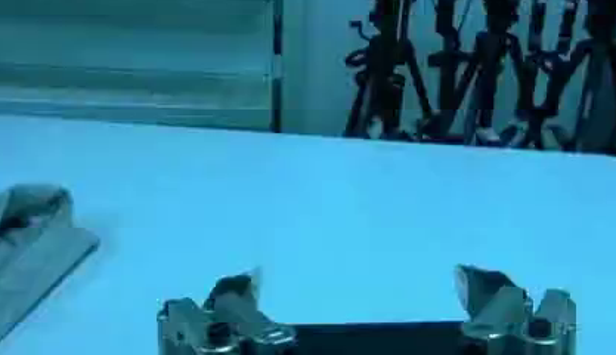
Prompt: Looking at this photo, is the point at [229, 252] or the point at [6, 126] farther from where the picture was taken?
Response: the point at [6, 126]

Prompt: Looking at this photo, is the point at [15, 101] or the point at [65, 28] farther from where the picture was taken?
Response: the point at [65, 28]

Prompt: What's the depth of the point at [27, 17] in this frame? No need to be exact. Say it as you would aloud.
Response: four feet

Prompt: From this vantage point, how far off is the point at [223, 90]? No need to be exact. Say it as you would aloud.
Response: four feet

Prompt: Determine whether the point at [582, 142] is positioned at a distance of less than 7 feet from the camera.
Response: yep

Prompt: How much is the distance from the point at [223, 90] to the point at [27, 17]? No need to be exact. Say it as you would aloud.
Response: two feet

